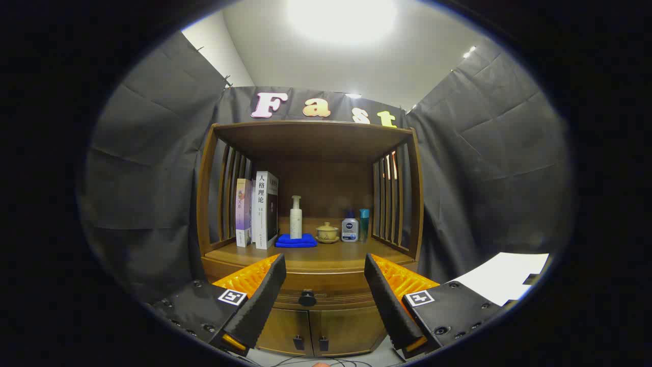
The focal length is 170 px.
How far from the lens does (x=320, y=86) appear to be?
1.814 metres

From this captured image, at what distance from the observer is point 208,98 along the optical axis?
84.7cm

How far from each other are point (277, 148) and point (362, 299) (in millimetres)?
576

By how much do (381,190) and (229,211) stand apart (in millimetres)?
550

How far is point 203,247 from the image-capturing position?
0.304 meters

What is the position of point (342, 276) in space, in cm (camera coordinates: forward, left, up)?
(30.8, -2.7, -20.8)

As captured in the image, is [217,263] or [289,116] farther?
[289,116]

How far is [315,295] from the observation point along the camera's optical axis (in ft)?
0.967

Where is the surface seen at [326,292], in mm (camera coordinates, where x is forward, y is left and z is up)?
(298, 6, -256)

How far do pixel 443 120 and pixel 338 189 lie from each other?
1155 mm

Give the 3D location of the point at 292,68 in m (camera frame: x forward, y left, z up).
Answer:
(1.652, 0.513, 1.940)

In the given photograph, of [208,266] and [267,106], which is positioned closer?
[208,266]

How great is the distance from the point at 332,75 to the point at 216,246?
2456 mm

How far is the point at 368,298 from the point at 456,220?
892 millimetres

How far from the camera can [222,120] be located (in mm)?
994

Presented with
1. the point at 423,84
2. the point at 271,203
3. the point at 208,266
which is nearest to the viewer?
the point at 208,266

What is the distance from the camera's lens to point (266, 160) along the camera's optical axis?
0.683 meters

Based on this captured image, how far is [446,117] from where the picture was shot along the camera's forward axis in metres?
0.966

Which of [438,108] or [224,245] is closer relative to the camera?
[224,245]

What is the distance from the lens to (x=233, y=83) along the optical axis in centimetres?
120.6

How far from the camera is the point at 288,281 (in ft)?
0.971

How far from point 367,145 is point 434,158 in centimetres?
98.6

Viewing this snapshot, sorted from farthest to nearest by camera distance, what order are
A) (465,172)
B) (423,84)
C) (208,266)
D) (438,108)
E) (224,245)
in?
(423,84) > (438,108) > (465,172) > (224,245) > (208,266)
